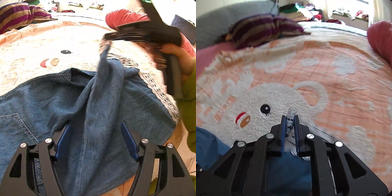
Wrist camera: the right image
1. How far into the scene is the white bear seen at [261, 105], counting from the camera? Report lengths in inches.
Maybe 9.1in.
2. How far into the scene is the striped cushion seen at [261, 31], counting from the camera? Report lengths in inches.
Maybe 18.6in.
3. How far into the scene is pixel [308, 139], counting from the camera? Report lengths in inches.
Maybe 3.0in.
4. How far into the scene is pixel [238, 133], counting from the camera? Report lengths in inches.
Maybe 7.3in.
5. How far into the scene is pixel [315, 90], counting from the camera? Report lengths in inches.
Maybe 9.6in.
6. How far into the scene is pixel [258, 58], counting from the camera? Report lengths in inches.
Maybe 15.6in.
